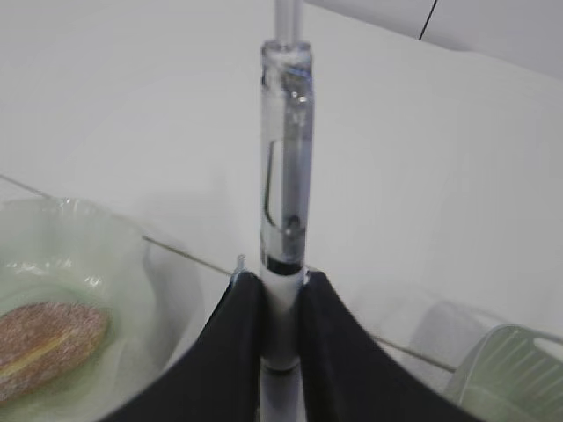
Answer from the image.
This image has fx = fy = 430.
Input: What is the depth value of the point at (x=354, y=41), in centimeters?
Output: About 75.0 centimeters from the camera.
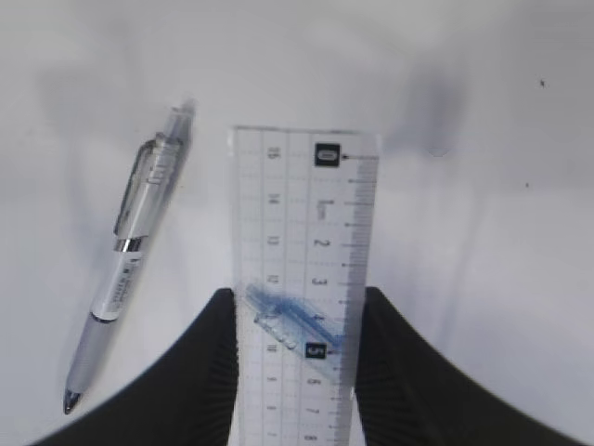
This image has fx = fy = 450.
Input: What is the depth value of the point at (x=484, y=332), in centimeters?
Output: About 18.5 centimeters from the camera.
